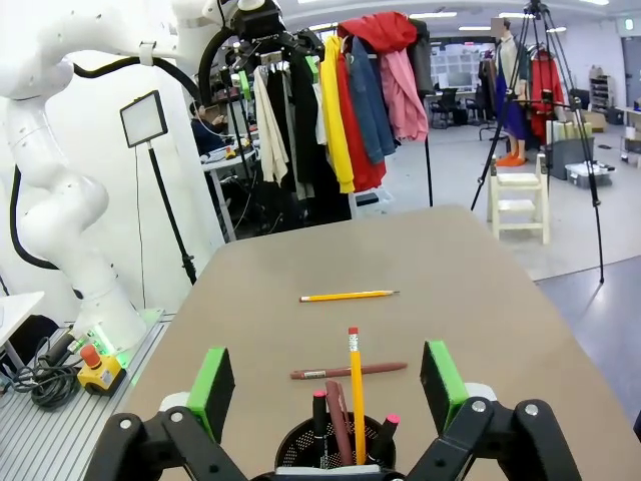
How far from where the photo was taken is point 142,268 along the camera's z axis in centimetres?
153.5

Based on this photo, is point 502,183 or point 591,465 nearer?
point 591,465

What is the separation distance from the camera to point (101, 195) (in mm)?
716

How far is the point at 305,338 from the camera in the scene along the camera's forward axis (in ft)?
1.634

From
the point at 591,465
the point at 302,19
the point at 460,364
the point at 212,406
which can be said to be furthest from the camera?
the point at 302,19

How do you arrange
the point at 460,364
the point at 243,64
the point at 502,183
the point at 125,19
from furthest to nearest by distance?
the point at 502,183
the point at 125,19
the point at 243,64
the point at 460,364

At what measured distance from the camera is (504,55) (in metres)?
3.602

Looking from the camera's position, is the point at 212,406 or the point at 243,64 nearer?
the point at 212,406

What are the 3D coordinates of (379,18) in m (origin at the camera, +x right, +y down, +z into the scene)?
(0.293, -1.171, 1.559)

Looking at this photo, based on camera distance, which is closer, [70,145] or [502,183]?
[70,145]

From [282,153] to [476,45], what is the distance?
4860 mm

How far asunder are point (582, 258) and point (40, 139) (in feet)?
8.924

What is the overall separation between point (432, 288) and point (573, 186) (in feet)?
11.447

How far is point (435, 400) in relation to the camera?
0.118 metres

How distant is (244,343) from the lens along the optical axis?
1.684 feet

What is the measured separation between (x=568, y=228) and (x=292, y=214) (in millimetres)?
2228

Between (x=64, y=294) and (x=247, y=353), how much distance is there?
1.303 meters

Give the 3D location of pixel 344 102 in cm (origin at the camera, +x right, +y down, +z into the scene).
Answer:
(11.2, -71.8, 166.2)

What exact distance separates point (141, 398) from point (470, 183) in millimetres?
3686

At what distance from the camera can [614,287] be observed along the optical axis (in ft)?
5.399

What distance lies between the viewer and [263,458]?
32.9 centimetres

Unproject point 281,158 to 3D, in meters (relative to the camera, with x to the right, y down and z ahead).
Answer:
(-0.202, -0.478, 1.840)

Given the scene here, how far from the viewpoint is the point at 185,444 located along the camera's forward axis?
82mm
